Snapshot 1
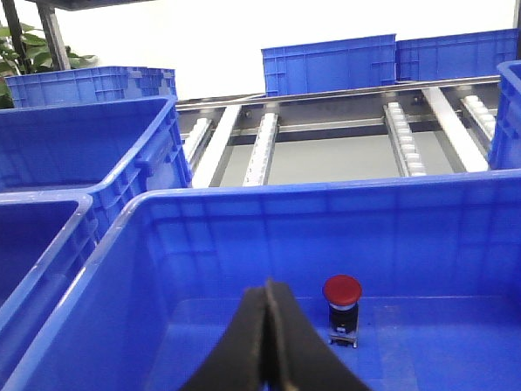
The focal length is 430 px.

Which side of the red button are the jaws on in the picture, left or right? left
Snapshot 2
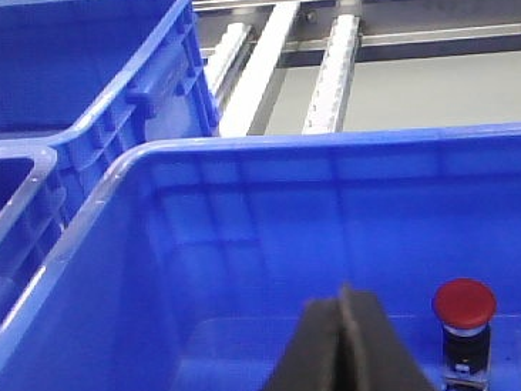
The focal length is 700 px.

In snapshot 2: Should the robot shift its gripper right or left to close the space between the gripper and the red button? right
